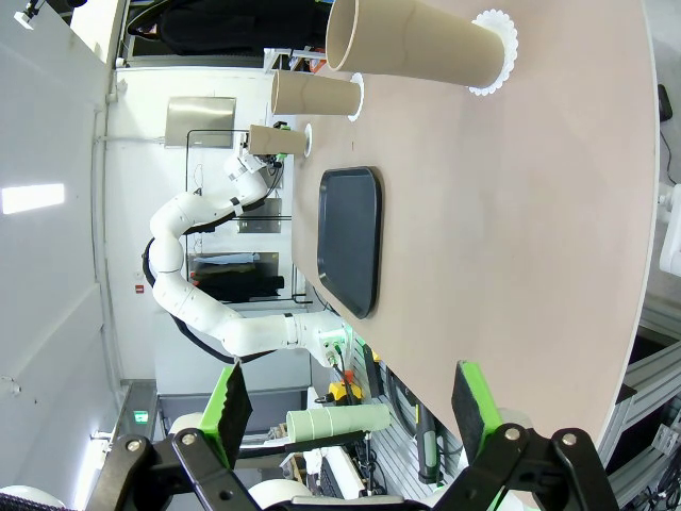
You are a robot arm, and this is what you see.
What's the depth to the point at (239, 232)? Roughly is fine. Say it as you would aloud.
four hundred thirty-eight centimetres
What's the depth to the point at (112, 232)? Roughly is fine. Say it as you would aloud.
three hundred ninety-two centimetres
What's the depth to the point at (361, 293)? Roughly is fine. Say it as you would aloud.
sixty-nine centimetres
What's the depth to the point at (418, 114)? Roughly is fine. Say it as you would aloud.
forty-eight centimetres
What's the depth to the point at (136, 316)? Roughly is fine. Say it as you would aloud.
four hundred nineteen centimetres
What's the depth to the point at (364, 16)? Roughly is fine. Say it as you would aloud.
twenty-five centimetres
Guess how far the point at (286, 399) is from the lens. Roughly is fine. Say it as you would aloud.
five hundred centimetres
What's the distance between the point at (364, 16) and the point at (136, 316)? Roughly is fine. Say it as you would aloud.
four hundred seventy-four centimetres
